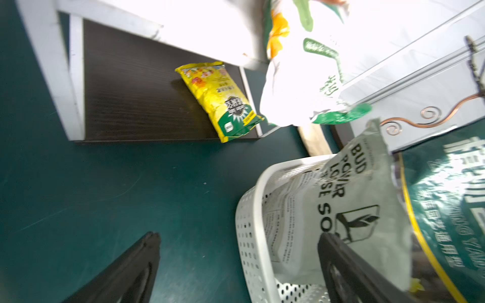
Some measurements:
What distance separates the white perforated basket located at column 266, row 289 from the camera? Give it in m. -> approx. 0.174 meters
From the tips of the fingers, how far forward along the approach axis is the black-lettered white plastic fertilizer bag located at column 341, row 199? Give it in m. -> approx. 0.061 meters
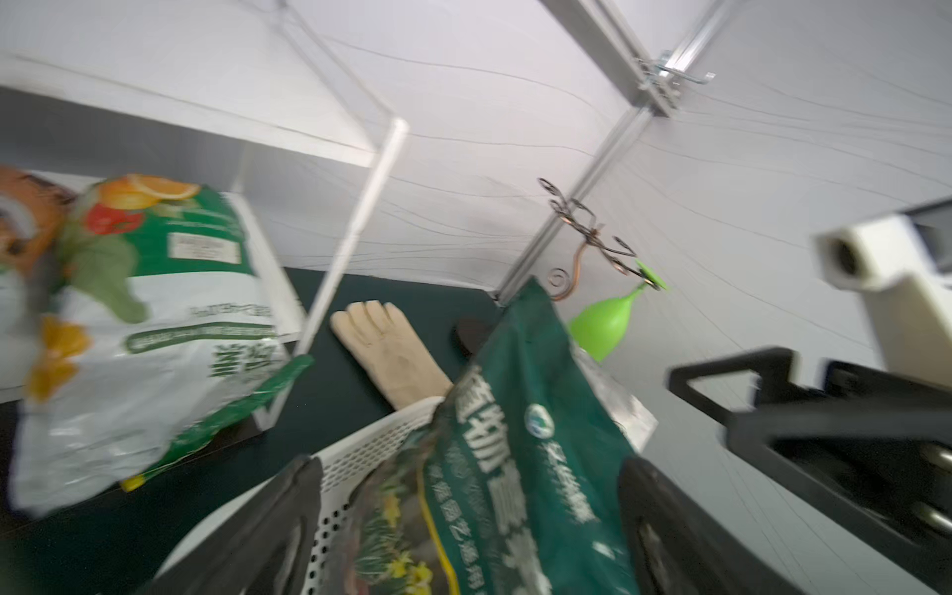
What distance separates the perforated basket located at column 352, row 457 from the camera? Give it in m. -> approx. 0.365 meters
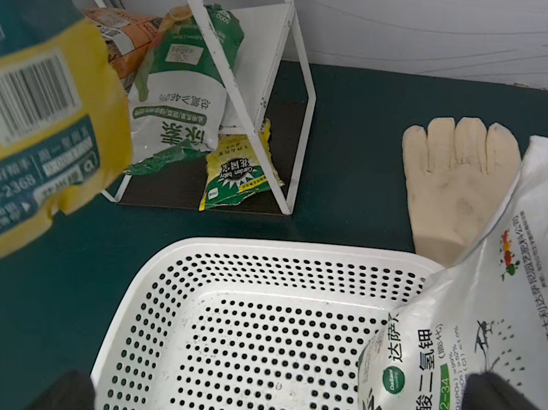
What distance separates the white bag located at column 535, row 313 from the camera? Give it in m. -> approx. 0.197 meters
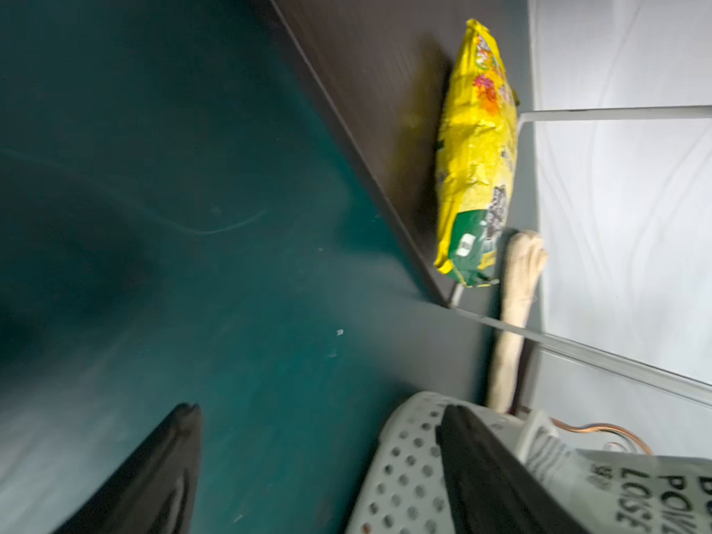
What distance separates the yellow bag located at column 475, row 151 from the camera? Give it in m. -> approx. 0.207 meters
